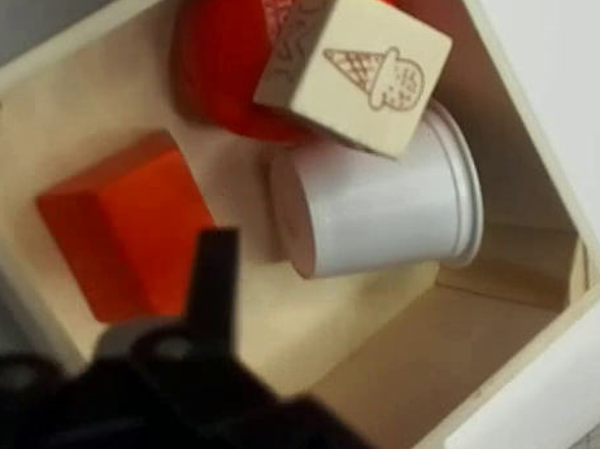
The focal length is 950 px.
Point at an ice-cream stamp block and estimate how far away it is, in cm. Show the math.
Position in the image: (379, 75)
Opposite edges: (278, 31), (428, 101)
Size in pixels = √((428 - 278)² + (101 - 31)²) = 166 px
True size ≈ 4.0 cm
Depth = focal length × true size / size in pixels = 950 × 4.0 / 166 = 22.9 cm
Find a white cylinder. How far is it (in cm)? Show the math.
Position in the image: (387, 205)
Opposite edges: (283, 240), (476, 173)
Size in pixels = √((476 - 283)² + (240 - 173)²) = 204 px
True size ≈ 5.6 cm
Depth = focal length × true size / size in pixels = 950 × 5.6 / 204 = 26.1 cm
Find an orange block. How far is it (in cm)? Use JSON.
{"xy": [134, 223], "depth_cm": 23.0}
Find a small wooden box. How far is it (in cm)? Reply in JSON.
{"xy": [452, 361], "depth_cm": 26.8}
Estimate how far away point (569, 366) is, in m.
0.34
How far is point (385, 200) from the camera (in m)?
0.25
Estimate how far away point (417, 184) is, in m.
0.25
